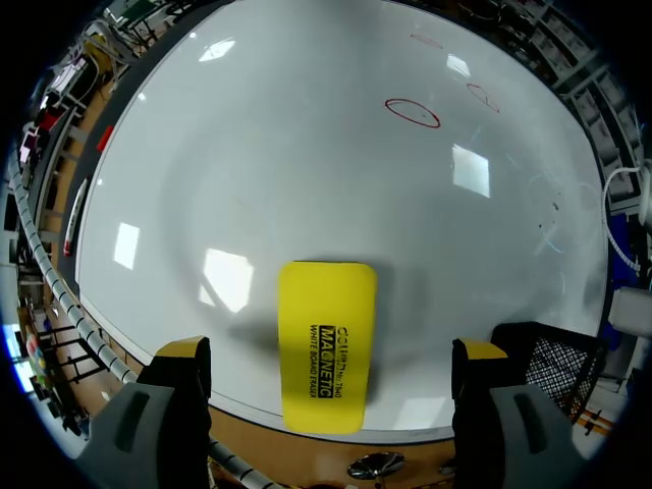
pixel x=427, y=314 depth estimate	5 in
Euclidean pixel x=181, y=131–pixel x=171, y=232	4 in
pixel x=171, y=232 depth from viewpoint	5 in
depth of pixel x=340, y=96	6 in
